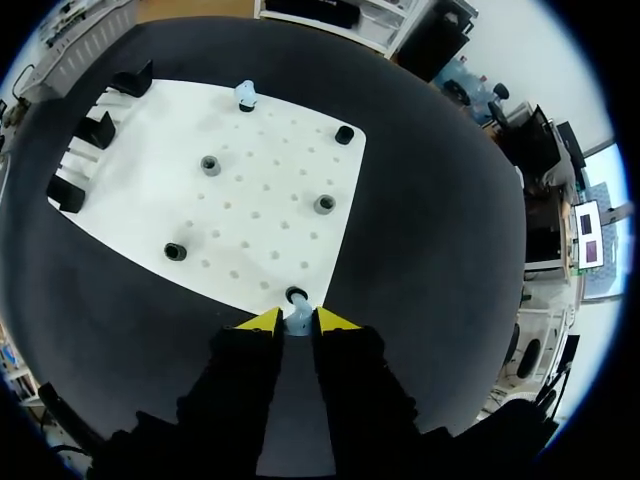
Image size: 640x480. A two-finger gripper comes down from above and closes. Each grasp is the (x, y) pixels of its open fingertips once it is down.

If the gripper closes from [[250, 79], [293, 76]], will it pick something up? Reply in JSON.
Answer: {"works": false, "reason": "misses"}

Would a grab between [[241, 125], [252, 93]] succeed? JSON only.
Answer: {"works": true}

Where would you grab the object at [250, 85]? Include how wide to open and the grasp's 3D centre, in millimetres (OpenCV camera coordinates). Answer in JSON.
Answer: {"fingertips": [[221, 109], [269, 104]], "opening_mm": 37, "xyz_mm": [-46, -96, 134]}

